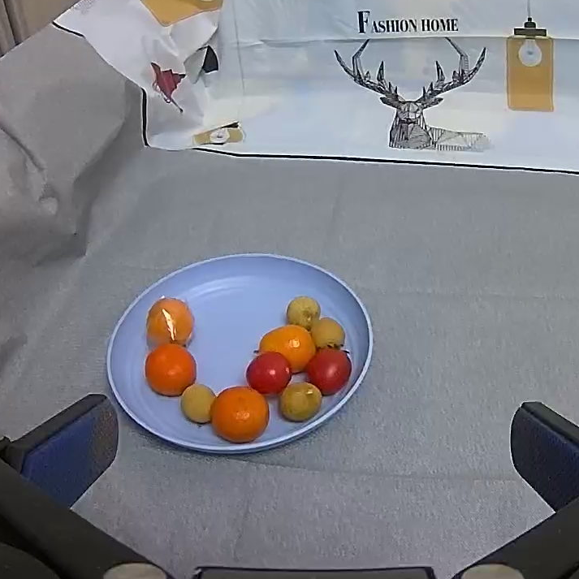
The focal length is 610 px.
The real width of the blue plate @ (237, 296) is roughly 0.194 meters.
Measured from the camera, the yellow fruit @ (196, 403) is 0.400 meters away.
